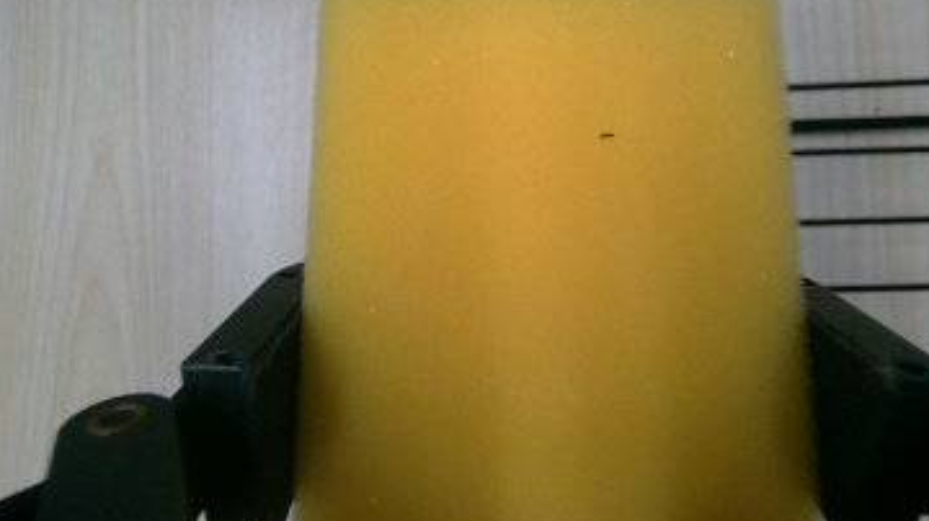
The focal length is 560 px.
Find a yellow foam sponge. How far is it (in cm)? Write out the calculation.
Position in the image: (553, 367)
Edge pixels: (308, 265), (796, 265)
Size in pixels = 796 − 308 = 488 px
Physical size ≈ 6.0 cm
Depth = focal length × physical size ÷ size in pixels = 560 × 6.0 ÷ 488 = 6.9 cm
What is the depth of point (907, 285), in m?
0.173
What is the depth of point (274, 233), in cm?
18.1
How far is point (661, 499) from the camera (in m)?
0.063
